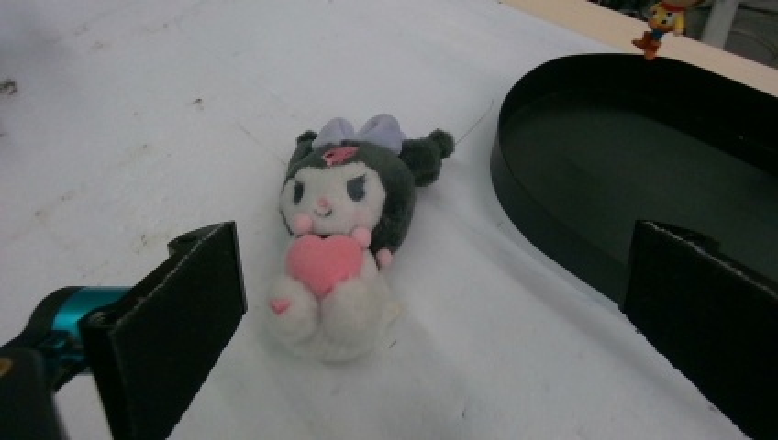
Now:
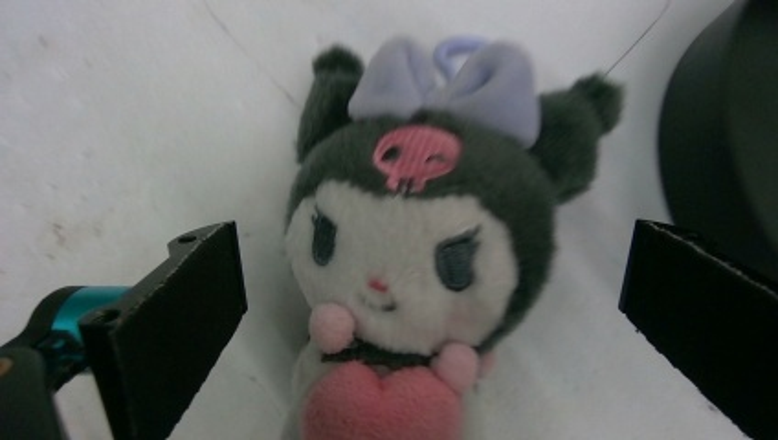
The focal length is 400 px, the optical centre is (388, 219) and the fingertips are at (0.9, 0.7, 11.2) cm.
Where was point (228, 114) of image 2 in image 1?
[248, 173]
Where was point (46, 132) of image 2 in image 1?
[142, 190]
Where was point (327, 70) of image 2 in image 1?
[303, 141]
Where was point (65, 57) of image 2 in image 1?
[156, 153]
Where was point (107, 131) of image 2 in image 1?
[177, 186]
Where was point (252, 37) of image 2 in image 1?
[263, 136]
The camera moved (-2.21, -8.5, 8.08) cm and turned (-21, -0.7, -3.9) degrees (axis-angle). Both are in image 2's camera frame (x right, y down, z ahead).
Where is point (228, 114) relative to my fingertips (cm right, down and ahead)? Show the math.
Match in image 1: (248, 173)
Lens distortion: small
With the camera's turn undone = (248, 173) rotated by (21, 0.7, 3.9) degrees = (246, 0)
Disparity in y = 0 − 114 = -114 px
Pixels from centre = 0 − 219 = -219 px
Depth = (focal length × move down − pixels from centre × move ahead) ÷ disparity = (400 × (-8.5) − (-219) × 8.08) ÷ (-114) = (-3400 − (-1769.52)) ÷ (-114) = -1630.48 ÷ (-114) = 14.3 cm
Right of the camera = (x − centre x) × depth ÷ focal length = (228 − 388) × 14.3 ÷ 400 = -5.7 cm
Down from the camera = (y − centre y) × depth ÷ focal length = (114 − 219) × 14.3 ÷ 400 = -3.8 cm
From the fingertips = (right, down, depth) − fingertips = (-5.7, -3.8, 14.3) − (0.9, 0.7, 11.2) = (-6.6, -4.5, 3.1) cm
Between the fingers? no
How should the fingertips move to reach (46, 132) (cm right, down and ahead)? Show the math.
Match in image 1: (142, 190)
Lens distortion: small
With the camera's turn undone = (142, 190) rotated by (21, 0.7, 3.9) degrees = (130, 13)
Disparity in y = 13 − 132 = -119 px
Pixels from centre = 13 − 219 = -206 px
Depth = (focal length × move down − pixels from centre × move ahead) ÷ disparity = (400 × (-8.5) − (-206) × 8.08) ÷ (-119) = (-3400 − (-1664.48)) ÷ (-119) = -1735.52 ÷ (-119) = 14.6 cm
Right of the camera = (x − centre x) × depth ÷ focal length = (46 − 388) × 14.6 ÷ 400 = -12.5 cm
Down from the camera = (y − centre y) × depth ÷ focal length = (132 − 219) × 14.6 ÷ 400 = -3.2 cm
From the fingertips = (right, down, depth) − fingertips = (-12.5, -3.2, 14.6) − (0.9, 0.7, 11.2) = (-13.4, -3.9, 3.4) cm
Between the fingers? no
